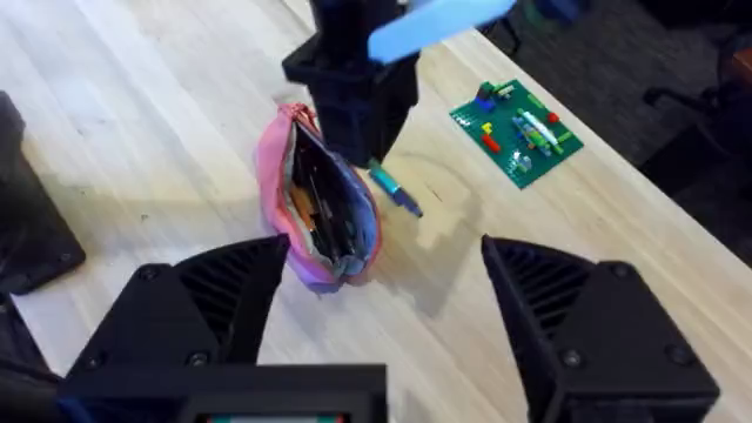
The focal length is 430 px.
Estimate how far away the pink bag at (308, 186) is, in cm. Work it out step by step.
True size ~ 21.0 cm
Edge pixels: (274, 119), (354, 276)
Apparent size = sqrt((354 - 274)**2 + (276 - 119)**2) = 176 px
Depth = focal length * true size / apparent size = 430 * 21.0 / 176 = 51.3 cm
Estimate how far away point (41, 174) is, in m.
0.49
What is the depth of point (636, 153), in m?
1.99
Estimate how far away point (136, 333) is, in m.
0.12
